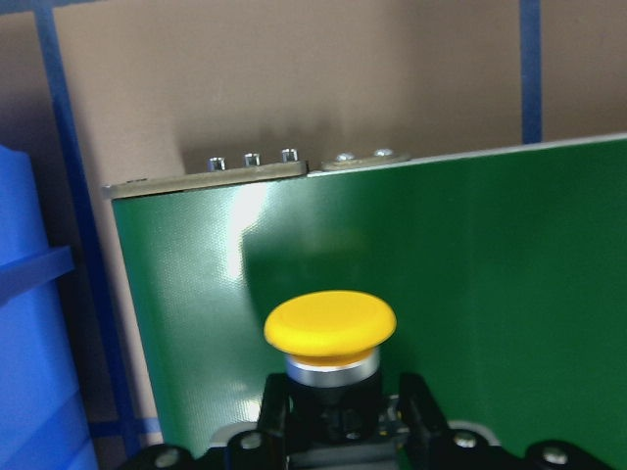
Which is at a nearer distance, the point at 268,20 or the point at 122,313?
the point at 268,20

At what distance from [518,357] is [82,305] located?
0.748 ft

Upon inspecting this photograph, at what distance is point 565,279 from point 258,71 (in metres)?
0.171

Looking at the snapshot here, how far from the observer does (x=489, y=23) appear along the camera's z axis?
222 millimetres

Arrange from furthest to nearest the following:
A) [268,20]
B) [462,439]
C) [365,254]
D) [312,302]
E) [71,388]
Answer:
1. [71,388]
2. [268,20]
3. [365,254]
4. [312,302]
5. [462,439]

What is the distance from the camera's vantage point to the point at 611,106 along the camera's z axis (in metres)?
0.227

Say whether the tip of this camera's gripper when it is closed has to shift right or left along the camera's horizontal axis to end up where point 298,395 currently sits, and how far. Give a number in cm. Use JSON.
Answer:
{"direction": "left", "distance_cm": 1.8}

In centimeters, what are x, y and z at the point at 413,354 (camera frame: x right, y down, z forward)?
(4.0, 4.8, 18.6)

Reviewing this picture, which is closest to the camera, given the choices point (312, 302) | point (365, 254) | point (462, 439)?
point (462, 439)

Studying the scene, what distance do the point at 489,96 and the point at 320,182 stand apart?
0.114m

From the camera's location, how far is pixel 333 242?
177 mm

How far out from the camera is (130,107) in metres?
0.237

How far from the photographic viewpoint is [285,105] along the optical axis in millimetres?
233

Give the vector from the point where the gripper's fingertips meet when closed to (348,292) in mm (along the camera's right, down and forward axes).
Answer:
(-1, -38, 2)

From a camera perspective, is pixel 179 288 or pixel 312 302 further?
pixel 179 288

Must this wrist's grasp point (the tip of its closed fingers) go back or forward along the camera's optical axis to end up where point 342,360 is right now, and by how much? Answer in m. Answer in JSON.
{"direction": "back", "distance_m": 0.025}

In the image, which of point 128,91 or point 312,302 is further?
point 128,91

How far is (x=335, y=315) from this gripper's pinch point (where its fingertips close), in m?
0.036

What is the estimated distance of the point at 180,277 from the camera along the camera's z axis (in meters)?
0.181

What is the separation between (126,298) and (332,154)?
0.463ft

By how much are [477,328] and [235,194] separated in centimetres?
11.0

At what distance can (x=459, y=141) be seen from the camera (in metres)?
0.233

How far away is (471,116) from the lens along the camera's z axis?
0.758 feet

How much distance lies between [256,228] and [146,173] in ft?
0.326

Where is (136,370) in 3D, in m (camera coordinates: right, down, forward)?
(-0.105, 0.078, 0.266)

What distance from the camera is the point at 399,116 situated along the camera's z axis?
23.2 centimetres

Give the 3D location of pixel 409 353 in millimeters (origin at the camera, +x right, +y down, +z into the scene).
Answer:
(38, 48, 186)
